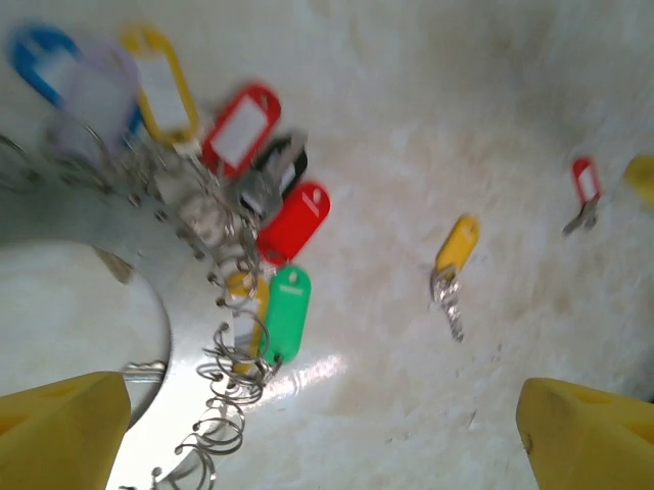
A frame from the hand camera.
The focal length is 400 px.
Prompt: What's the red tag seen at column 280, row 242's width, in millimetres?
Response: It's about 20 mm across.

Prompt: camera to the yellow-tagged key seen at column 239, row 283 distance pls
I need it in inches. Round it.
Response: 7 in, roughly.

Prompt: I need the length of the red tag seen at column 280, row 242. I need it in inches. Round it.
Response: 2 in end to end.

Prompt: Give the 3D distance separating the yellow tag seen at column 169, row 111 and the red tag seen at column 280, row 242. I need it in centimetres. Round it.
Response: Somewhere around 8 cm.

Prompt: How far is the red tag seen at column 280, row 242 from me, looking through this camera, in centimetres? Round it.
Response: Looks like 20 cm.

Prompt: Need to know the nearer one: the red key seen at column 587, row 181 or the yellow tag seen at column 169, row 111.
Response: The yellow tag is nearer the lens.

